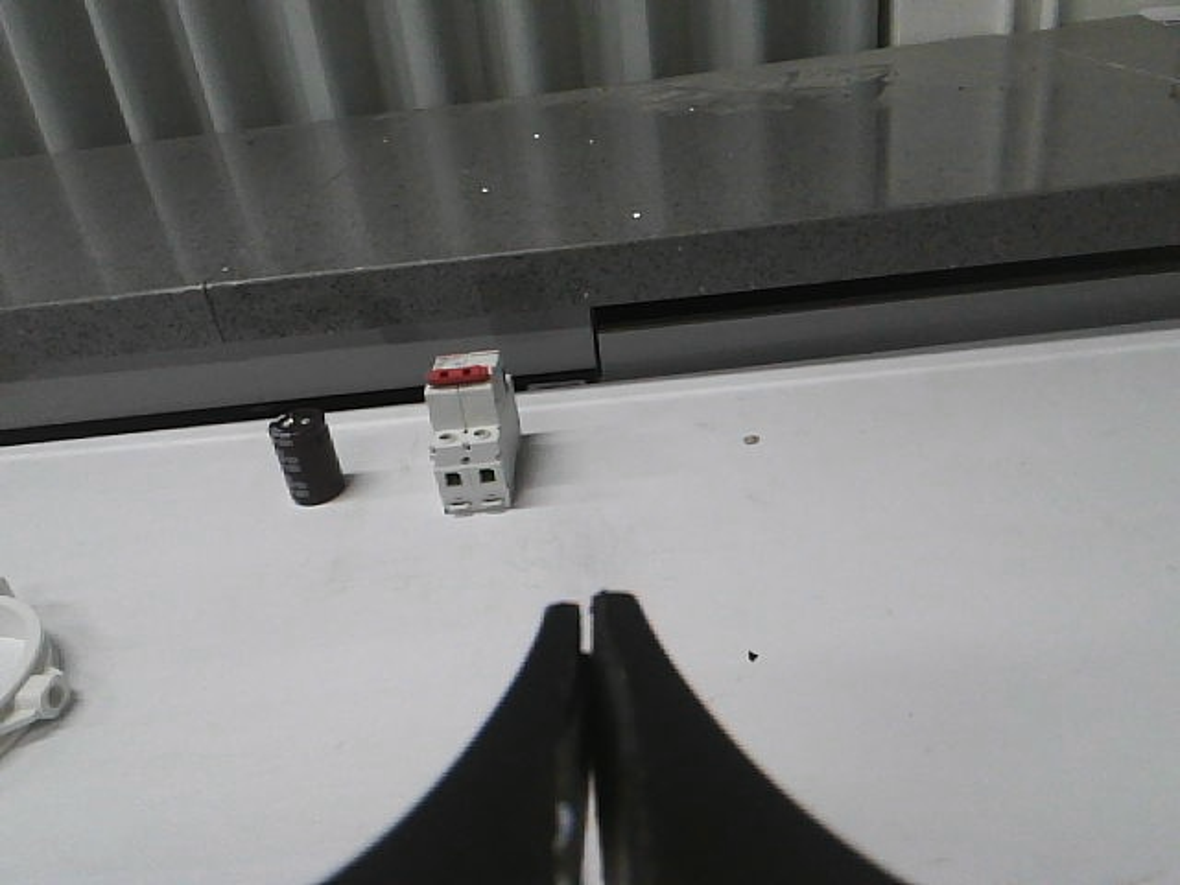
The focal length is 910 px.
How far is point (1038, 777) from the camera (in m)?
0.294
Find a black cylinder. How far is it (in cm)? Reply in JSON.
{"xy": [301, 437], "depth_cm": 47.4}
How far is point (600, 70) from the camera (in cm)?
111.1
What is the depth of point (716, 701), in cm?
33.9
